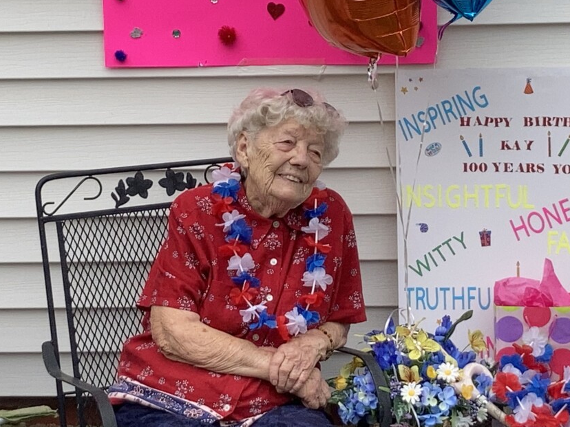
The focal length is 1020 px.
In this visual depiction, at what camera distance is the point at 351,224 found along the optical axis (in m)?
2.87

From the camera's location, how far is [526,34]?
303 cm

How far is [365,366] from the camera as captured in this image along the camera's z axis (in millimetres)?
2773

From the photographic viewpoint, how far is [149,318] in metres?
2.82

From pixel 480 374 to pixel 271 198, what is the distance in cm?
72

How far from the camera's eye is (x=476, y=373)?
267 centimetres

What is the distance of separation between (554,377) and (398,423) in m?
0.55

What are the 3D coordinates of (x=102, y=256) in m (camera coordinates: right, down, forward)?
(-0.56, 0.13, 3.15)

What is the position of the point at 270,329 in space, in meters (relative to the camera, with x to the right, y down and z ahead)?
(-0.04, 0.31, 2.72)

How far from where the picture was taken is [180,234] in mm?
2716

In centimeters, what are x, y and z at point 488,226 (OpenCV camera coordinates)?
(62, 4, 307)

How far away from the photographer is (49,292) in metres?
2.96

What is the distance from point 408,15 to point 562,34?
662 mm

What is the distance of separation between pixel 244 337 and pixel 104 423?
0.47 m

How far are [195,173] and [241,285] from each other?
1.90 ft

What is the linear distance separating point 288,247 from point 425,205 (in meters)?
0.53

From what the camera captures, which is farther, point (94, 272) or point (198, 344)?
point (94, 272)

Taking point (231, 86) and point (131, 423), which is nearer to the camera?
point (131, 423)

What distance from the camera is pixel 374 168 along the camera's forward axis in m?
3.13

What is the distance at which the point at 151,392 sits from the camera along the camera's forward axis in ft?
8.81
